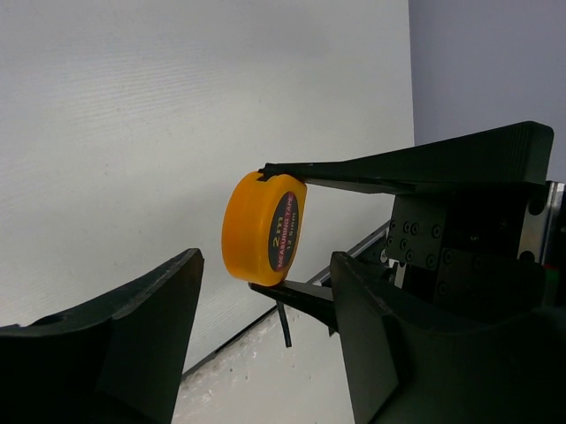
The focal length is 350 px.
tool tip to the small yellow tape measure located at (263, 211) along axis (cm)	1.4
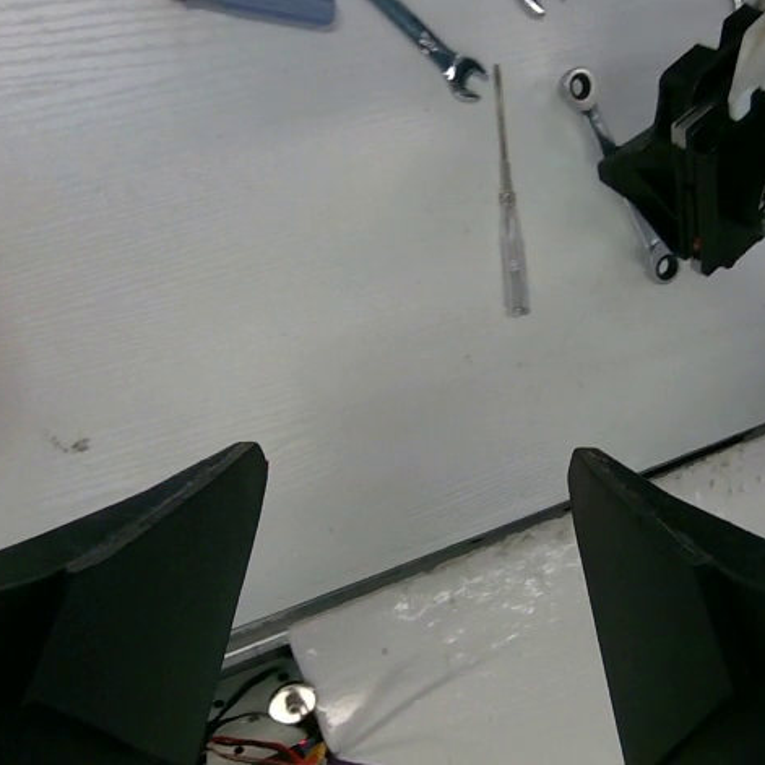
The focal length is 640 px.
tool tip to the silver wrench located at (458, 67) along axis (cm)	25.4
